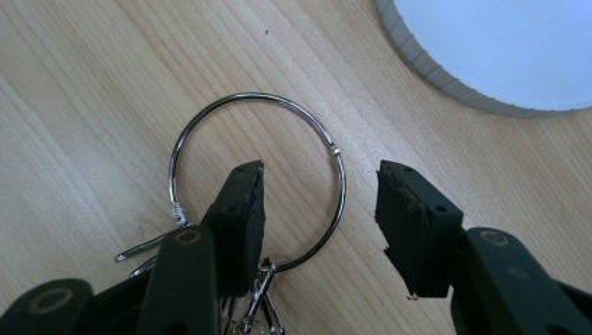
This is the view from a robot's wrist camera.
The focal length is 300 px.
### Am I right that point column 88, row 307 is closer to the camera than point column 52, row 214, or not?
yes

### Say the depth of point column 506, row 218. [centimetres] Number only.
15.9

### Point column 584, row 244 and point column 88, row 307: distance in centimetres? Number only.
21.8

